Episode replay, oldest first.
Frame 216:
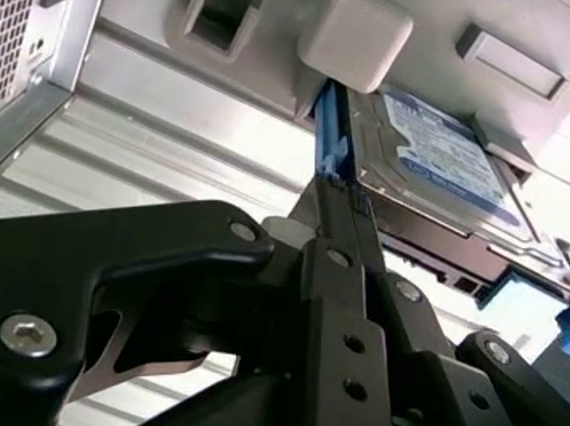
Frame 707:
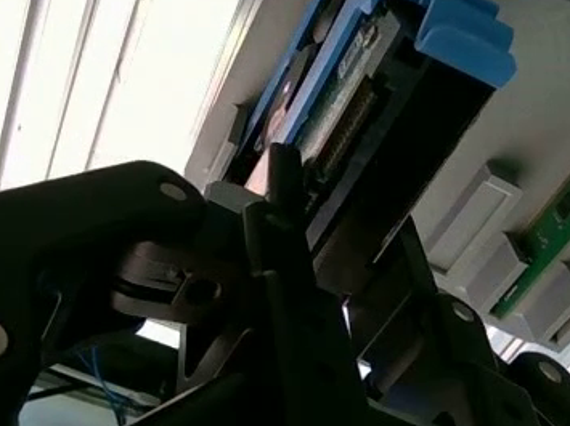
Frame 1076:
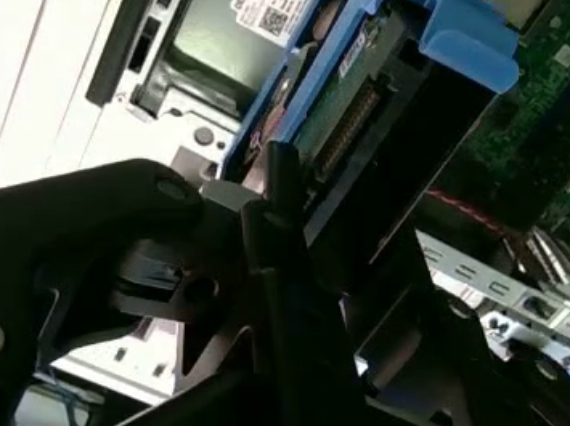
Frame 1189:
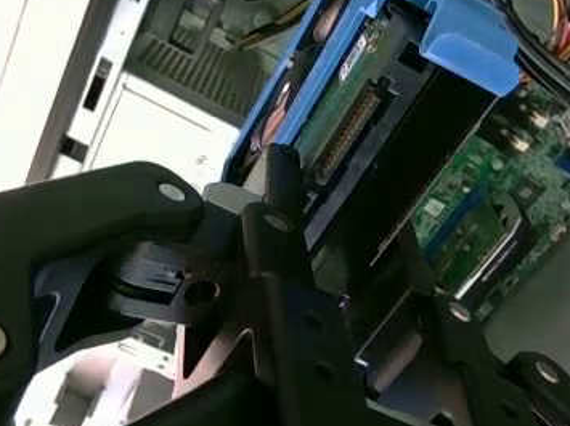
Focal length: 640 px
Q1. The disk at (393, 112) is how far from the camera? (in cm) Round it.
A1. 13

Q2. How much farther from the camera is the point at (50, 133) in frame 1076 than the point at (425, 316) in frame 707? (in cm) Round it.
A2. 37

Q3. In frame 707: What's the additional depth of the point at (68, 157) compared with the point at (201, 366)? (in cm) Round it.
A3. 19

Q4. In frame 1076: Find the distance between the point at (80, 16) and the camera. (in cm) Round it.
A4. 45

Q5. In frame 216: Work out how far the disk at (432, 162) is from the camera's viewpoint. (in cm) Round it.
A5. 27

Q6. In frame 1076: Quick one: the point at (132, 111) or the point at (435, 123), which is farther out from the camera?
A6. point at (132, 111)

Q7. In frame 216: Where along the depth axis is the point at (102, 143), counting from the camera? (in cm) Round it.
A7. 38

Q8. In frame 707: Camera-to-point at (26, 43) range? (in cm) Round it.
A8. 27

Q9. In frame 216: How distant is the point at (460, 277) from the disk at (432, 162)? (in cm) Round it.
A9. 6

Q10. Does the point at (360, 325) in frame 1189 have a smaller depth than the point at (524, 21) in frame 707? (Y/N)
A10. Y

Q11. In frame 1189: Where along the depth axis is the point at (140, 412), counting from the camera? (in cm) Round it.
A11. 46

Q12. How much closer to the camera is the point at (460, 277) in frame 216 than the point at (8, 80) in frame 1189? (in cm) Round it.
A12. 24

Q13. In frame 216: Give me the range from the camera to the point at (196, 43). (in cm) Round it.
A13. 31

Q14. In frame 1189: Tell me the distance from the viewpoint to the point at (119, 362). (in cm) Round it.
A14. 59

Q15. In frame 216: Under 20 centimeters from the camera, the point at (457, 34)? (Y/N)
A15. N

